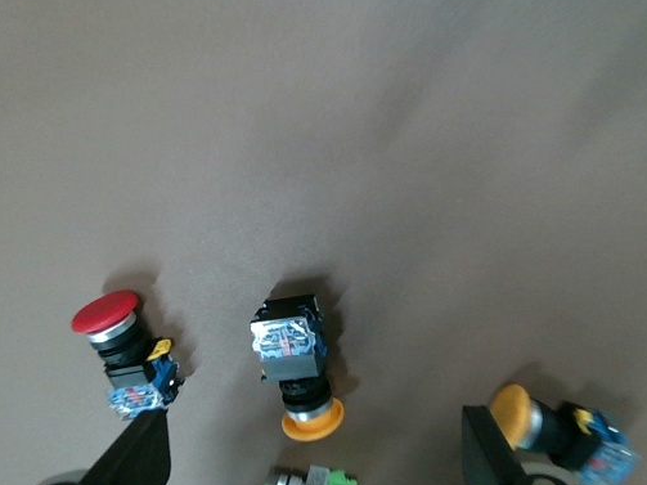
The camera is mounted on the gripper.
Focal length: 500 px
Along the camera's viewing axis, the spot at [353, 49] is 24 centimeters out.
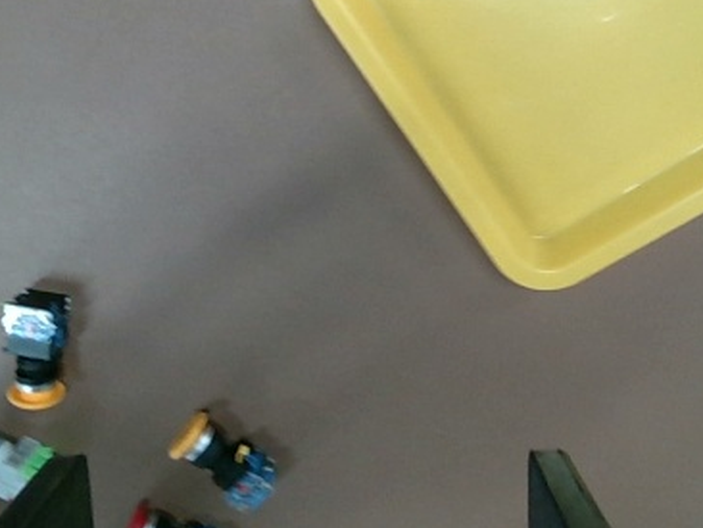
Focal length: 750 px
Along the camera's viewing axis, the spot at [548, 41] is 43 centimeters out.
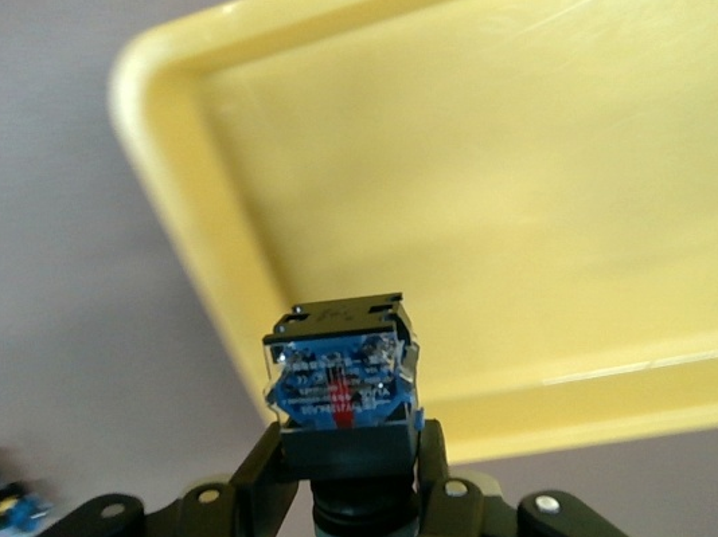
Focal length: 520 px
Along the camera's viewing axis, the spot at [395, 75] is 23 centimeters out.
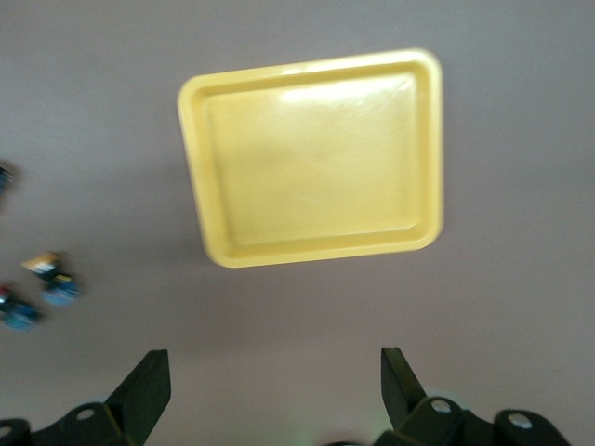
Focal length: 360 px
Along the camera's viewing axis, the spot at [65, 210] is 53 centimeters out.
